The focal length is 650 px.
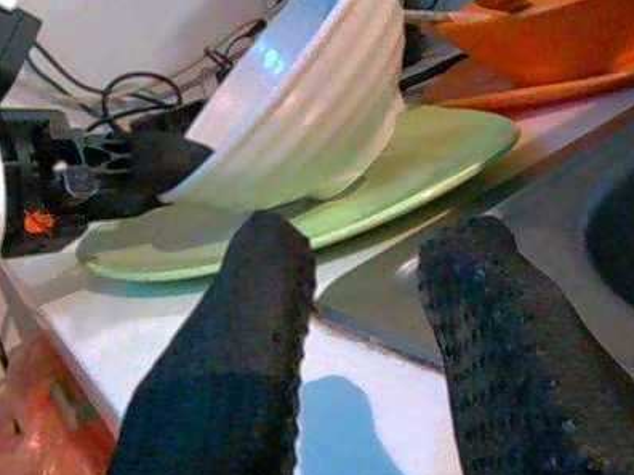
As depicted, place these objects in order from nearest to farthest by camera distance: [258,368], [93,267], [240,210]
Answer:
[258,368] → [240,210] → [93,267]

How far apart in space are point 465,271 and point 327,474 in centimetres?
9.8

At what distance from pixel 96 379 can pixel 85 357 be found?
2.4 cm

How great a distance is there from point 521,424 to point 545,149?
0.292 metres

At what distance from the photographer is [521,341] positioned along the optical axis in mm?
70

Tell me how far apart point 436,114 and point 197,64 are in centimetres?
53.8

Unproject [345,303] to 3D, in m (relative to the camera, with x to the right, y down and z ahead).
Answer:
(0.010, 0.023, 0.232)

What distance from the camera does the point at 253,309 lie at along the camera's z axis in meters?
0.075

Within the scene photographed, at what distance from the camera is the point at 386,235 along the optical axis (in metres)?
0.269

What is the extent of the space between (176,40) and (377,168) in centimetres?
59.3

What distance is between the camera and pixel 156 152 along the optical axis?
31.0 centimetres

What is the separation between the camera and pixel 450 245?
0.095 m

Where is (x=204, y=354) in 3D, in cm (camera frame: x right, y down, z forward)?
(-1.2, 1.2, 6.8)

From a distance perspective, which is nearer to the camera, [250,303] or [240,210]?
[250,303]

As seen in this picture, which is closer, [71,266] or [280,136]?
[280,136]

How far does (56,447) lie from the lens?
1.587 ft

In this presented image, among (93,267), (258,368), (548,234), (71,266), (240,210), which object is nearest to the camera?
(258,368)

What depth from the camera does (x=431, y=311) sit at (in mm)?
98

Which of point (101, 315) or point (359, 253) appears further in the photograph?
point (101, 315)

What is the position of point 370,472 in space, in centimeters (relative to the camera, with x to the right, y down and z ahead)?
(1.3, 5.8, 16.0)

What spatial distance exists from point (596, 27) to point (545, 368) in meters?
0.352

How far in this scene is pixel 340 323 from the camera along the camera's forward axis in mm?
221

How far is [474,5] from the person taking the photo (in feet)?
1.499
